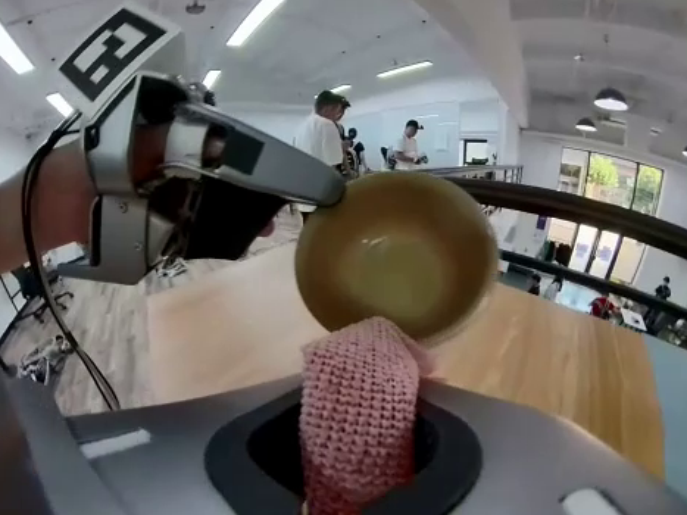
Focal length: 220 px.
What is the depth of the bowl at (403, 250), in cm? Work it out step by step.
Actual size ≈ 12.8 cm
Edge pixels: (298, 242), (496, 265)
Apparent size = sqrt((496 - 298)^2 + (265 - 242)^2) = 199 px
Depth = focal length * actual size / apparent size = 220 * 12.8 / 199 = 14.2 cm
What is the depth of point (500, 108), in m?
3.720
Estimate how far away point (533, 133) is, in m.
4.917
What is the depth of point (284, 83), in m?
5.274
